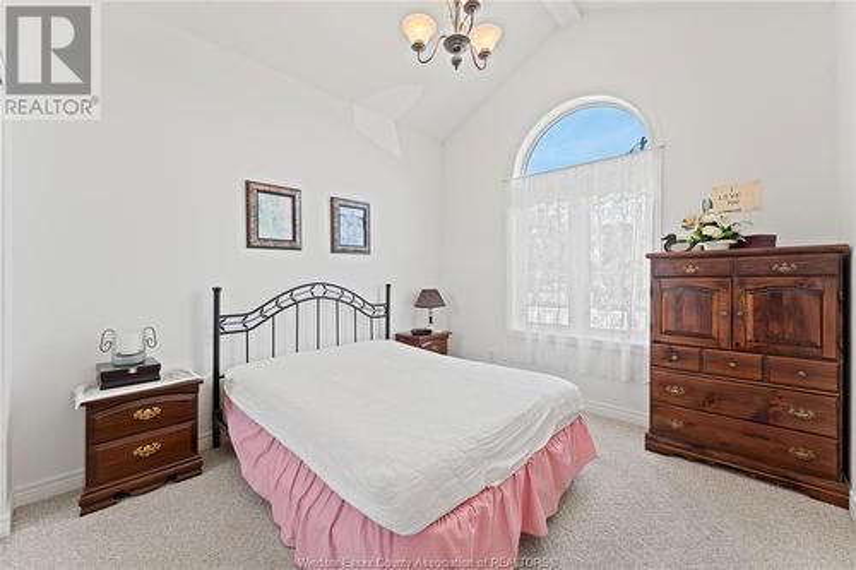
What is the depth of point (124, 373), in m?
2.204
